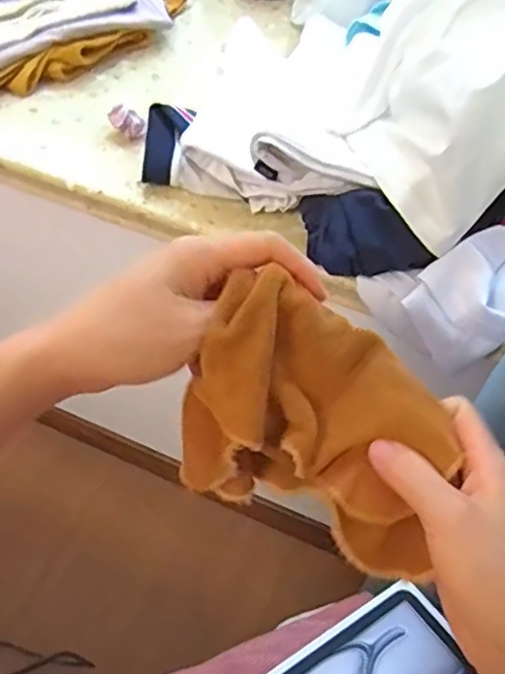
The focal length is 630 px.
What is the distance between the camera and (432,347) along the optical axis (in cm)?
56.8

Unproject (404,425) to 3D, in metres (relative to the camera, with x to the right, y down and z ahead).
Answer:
(0.083, 0.048, 0.335)

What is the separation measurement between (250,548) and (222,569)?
0.06m

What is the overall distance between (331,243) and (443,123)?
0.439 ft

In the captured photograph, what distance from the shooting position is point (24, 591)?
1004mm

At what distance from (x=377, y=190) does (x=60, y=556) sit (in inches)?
33.37

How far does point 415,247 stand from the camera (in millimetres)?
561

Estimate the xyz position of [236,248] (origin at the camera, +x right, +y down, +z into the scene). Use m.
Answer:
(-0.008, -0.046, 0.346)

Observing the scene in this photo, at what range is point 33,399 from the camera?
325 mm

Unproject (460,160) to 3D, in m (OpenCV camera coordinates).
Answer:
(0.166, -0.138, 0.512)

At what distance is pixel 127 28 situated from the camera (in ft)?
2.67

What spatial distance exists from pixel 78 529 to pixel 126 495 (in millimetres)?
112

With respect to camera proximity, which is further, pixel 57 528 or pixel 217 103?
pixel 57 528

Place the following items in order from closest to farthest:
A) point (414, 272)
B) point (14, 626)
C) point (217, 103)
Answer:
point (414, 272) < point (217, 103) < point (14, 626)

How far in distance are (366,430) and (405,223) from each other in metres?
0.27

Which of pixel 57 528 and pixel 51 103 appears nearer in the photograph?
pixel 51 103

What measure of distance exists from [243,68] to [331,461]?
0.48 metres

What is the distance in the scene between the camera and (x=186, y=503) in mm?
1171

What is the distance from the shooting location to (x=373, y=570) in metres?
0.34

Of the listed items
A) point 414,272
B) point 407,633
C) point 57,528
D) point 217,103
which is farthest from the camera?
point 57,528

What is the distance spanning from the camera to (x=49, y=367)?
31.5cm

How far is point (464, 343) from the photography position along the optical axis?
1.821 feet

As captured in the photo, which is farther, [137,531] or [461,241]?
[137,531]
